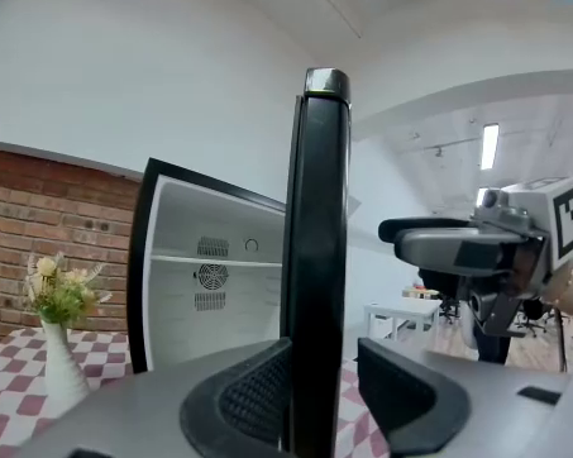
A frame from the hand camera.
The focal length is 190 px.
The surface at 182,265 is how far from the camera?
0.468 m.
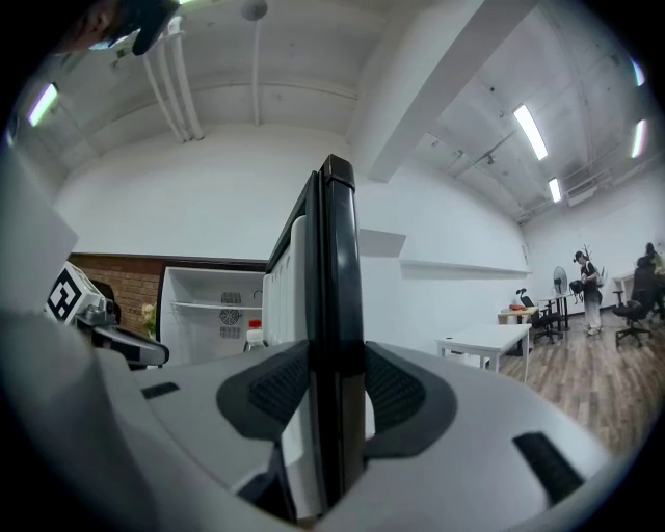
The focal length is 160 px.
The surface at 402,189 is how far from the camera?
1.514 m.
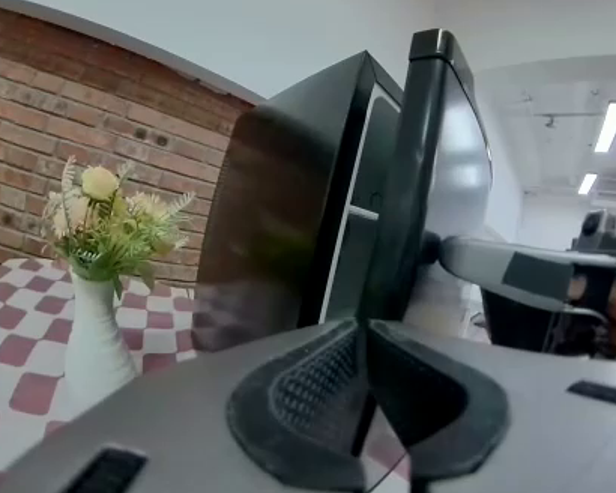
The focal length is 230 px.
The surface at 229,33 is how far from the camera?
0.551 m.
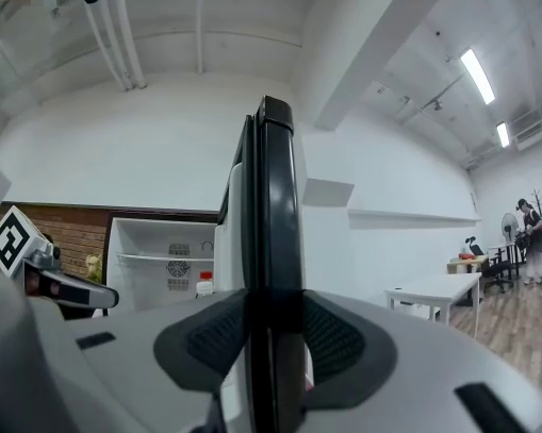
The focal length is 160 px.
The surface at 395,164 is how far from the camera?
1.619 m.
